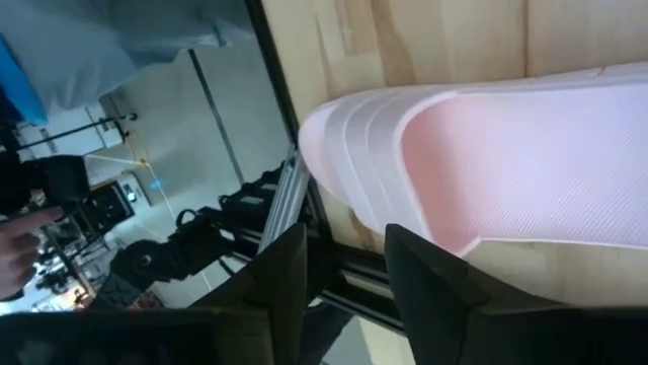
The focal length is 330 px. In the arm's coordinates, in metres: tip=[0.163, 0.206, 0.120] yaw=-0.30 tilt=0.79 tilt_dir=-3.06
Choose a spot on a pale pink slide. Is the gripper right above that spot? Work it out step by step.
Pale pink slide: pixel (507, 160)
Going straight down, the gripper lands at: (495, 116)
Offset right in the image ≈ 0.014 m
Offset up in the image ≈ -0.024 m
Image right, in the arm's axes = (cos(yaw), sin(yaw)) = (cos(-0.30), sin(-0.30)) = (0.955, -0.296)
Image up, in the arm's axes = (-sin(yaw), cos(yaw)) = (0.296, 0.955)
Move = offset right * image right + offset up * image up = 0.014 * (0.955, -0.296) + (-0.024) * (0.296, 0.955) = (0.006, -0.027) m
Goal = tip + move = (0.163, 0.206) + (0.006, -0.027) = (0.169, 0.179) m
Length of the move = sqrt(0.006^2 + (-0.027)^2) = 0.028 m
Lined up (within 0.02 m)? 0.028 >= 0.02, so no
